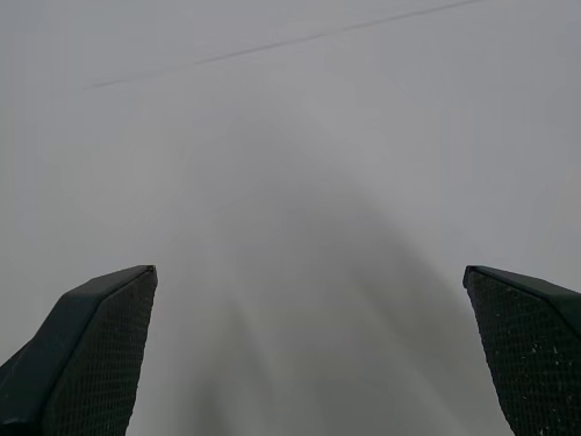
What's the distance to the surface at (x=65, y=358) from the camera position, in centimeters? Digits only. 5.9
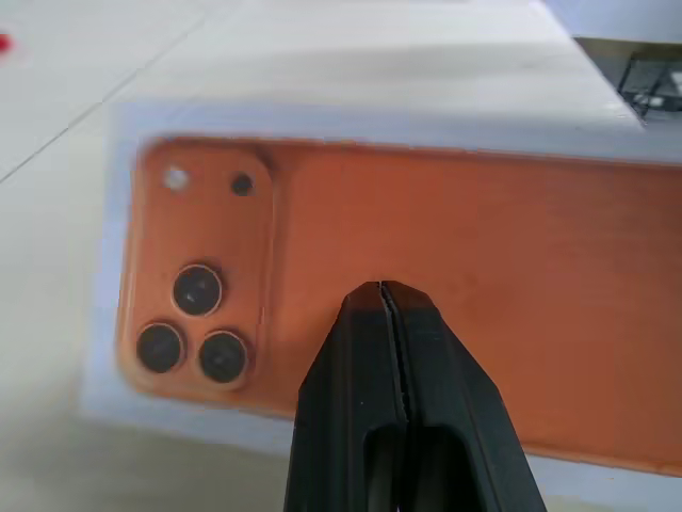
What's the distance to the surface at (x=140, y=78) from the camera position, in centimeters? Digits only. 35.6
